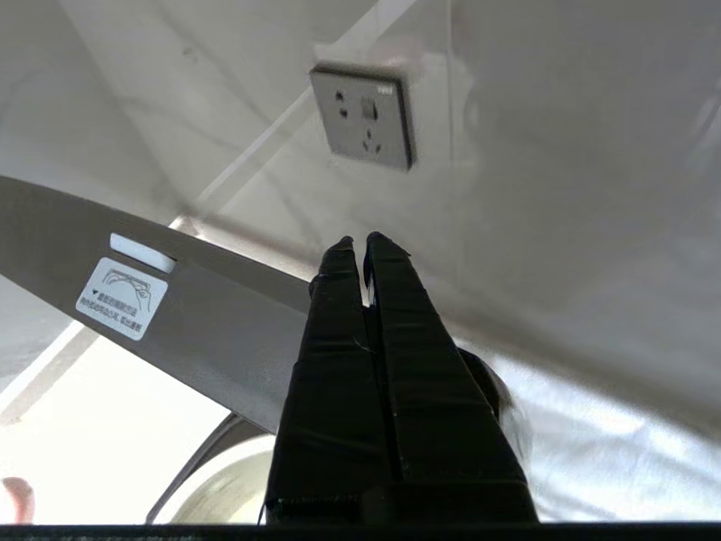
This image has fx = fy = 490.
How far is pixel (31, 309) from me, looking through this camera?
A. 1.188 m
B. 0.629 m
B
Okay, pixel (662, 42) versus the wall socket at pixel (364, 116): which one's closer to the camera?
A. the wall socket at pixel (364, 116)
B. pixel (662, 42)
B
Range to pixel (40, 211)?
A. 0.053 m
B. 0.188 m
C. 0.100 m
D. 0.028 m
B
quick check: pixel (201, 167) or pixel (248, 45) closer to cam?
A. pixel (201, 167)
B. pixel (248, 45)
B
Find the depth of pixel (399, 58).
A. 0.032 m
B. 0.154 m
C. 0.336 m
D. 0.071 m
C
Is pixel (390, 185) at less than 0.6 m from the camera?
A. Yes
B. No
A
